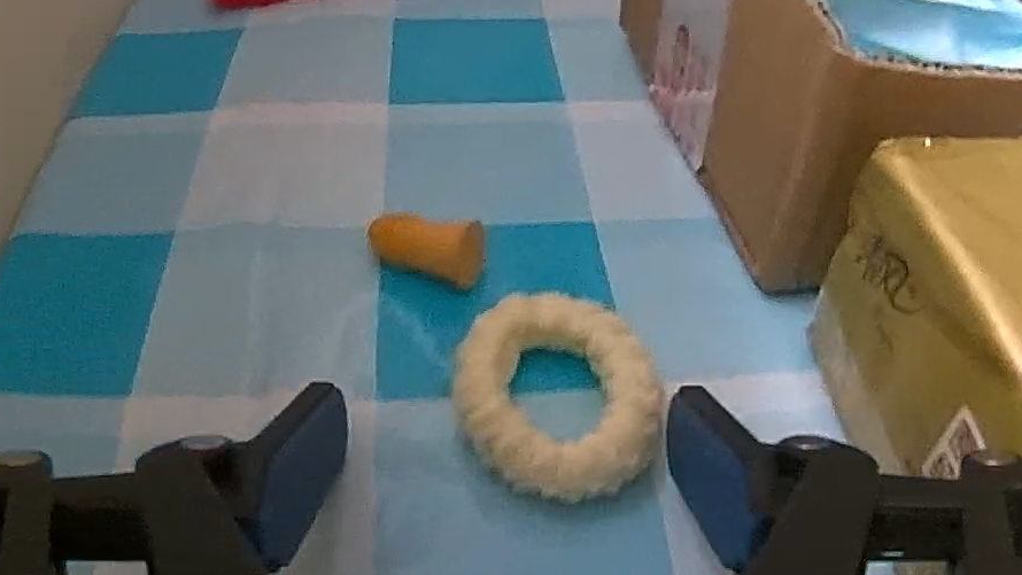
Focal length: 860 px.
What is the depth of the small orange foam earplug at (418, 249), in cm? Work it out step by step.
Actual size: about 2.7 cm
Opposite edges: (370, 243), (483, 258)
Size in pixels = sqrt((483 - 370)^2 + (258 - 243)^2) = 114 px
Distance = focal length * actual size / size in pixels = 860 * 2.7 / 114 = 20.4 cm
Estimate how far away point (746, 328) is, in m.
0.19
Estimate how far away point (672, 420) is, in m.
0.13
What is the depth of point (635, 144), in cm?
24.6
